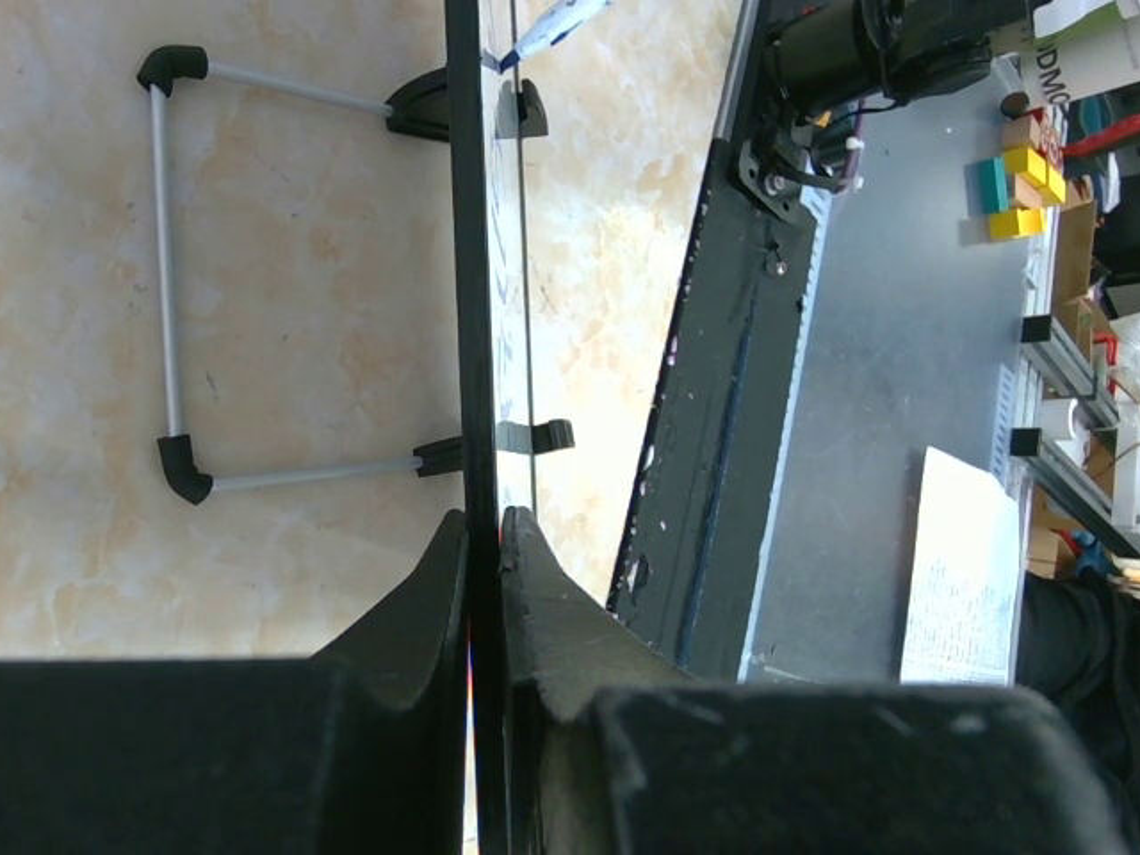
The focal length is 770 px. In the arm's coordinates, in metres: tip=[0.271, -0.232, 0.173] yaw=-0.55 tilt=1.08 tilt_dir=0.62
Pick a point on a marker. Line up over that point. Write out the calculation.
Marker: at (542, 34)
Going straight down, the gripper lands at: (228, 509)
Offset right in the image ≈ 0.036 m
Offset up in the image ≈ 0.127 m
Image right, in the arm's axes = (cos(yaw), sin(yaw)) = (cos(-0.55), sin(-0.55)) = (0.853, -0.523)
Image up, in the arm's axes = (-sin(yaw), cos(yaw)) = (0.523, 0.853)
Move = offset right × image right + offset up × image up = 0.036 × (0.853, -0.523) + 0.127 × (0.523, 0.853) = (0.097, 0.090) m
Target = tip + move = (0.271, -0.232) + (0.097, 0.090) = (0.368, -0.142) m
Length of the move = √(0.097² + 0.090²) = 0.132 m
Lined up to begin with (within 0.02 m)? 0.132 ≥ 0.02, so no
